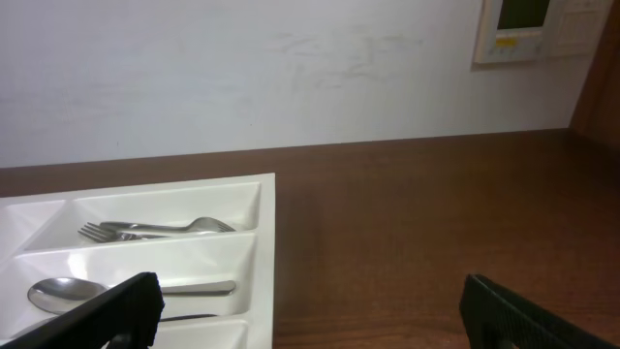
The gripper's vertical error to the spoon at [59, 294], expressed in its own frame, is 161 mm down.
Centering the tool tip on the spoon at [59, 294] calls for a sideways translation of 241 mm to the left.
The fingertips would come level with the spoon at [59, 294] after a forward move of 152 mm.
